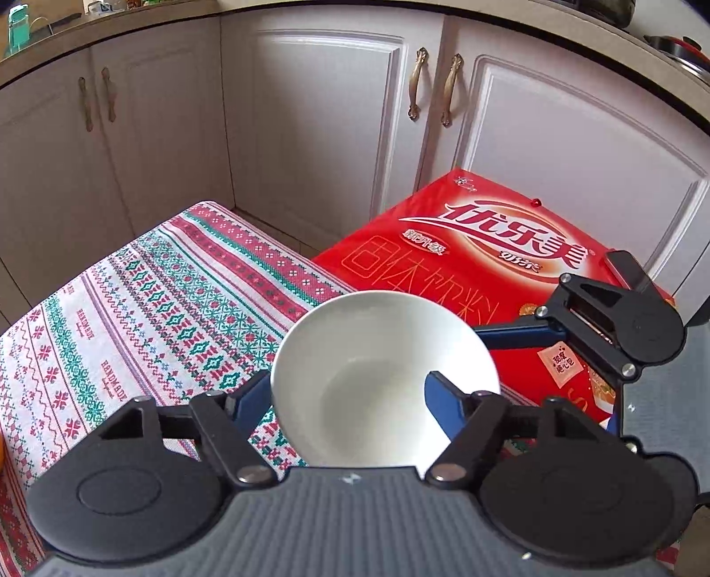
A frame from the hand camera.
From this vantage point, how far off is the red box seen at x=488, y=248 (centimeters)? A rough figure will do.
33 cm from the camera.
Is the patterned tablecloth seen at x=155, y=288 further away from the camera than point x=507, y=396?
yes
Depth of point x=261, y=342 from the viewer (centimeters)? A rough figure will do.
22 cm from the camera.
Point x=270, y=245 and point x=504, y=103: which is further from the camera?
Point x=504, y=103 lies farther out.
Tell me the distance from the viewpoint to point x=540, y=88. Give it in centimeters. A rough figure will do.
It's 39 cm away.
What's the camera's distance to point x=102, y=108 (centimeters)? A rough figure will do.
Depth: 51 cm.
